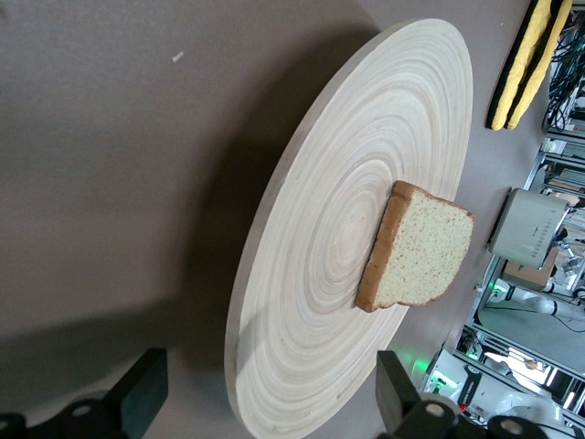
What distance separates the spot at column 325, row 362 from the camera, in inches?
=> About 11.5 in from the camera.
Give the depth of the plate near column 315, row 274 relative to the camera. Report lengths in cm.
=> The depth is 24.9 cm.
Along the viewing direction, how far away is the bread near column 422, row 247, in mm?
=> Approximately 329 mm.
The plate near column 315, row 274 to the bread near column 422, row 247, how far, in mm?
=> ~132 mm
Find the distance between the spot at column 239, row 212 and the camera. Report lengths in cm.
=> Estimated at 18.5 cm.
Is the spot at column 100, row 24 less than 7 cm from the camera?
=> No
